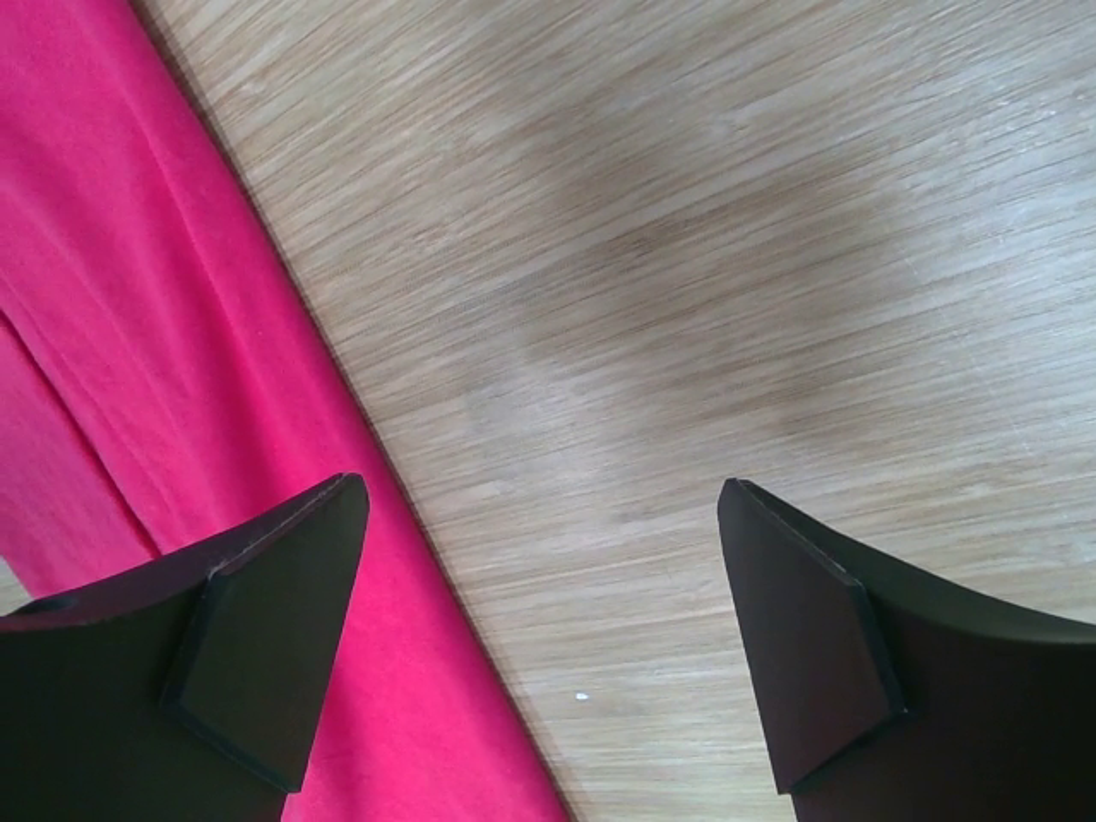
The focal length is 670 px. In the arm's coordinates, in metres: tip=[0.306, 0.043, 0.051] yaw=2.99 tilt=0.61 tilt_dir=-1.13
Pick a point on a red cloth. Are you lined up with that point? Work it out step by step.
Red cloth: at (177, 398)
Going straight down, the gripper lands at: (593, 427)
Error right in the picture ≈ -0.142 m
Error up in the picture ≈ -0.008 m, after correcting for the viewing angle (in raw pixels, the point is above the landing spot)
Picture right, in the arm's axes = (cos(yaw), sin(yaw)) = (cos(2.99), sin(2.99)) = (-0.989, 0.151)
Picture up, in the arm's axes = (-sin(yaw), cos(yaw)) = (-0.151, -0.989)
Move = error right * picture right + error up * picture up = -0.142 * (-0.989, 0.151) + (-0.008) * (-0.151, -0.989) = (0.142, -0.014) m
Target = tip + move = (0.306, 0.043) + (0.142, -0.014) = (0.448, 0.029) m
Length of the move = sqrt(0.142^2 + (-0.014)^2) = 0.143 m
Lined up (within 0.02 m)? 0.143 >= 0.02, so no
